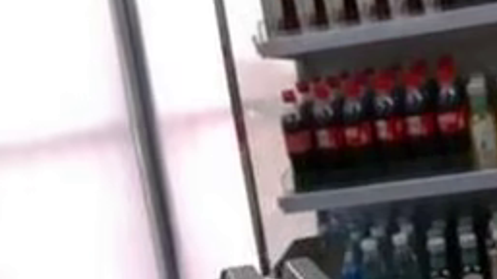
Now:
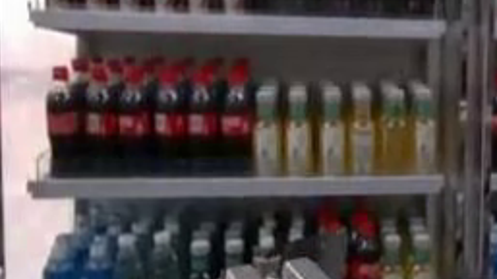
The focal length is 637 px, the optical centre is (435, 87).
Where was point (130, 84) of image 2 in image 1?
[349, 97]
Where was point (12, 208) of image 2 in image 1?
[270, 224]
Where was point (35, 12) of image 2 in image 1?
[260, 44]
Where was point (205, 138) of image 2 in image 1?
[425, 138]
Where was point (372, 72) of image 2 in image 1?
out of view
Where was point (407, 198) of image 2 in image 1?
out of view
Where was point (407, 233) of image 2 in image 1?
out of view
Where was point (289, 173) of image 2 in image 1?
out of view
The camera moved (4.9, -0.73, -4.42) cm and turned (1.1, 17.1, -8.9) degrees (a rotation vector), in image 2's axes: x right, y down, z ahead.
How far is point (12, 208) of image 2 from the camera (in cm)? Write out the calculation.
Same point in image 1: (270, 224)
Lens distortion: too large to triangulate
Depth ≈ 164.2 cm
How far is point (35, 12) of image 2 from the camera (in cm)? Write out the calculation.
Same point in image 1: (260, 44)
Lens distortion: small
With the camera's turn undone = (260, 44) rotated by (-1.1, -17.1, 8.9) degrees = (41, 5)
Shift in y = 5 - 12 = -7 px, too small to triangulate
Depth ≈ 125.2 cm
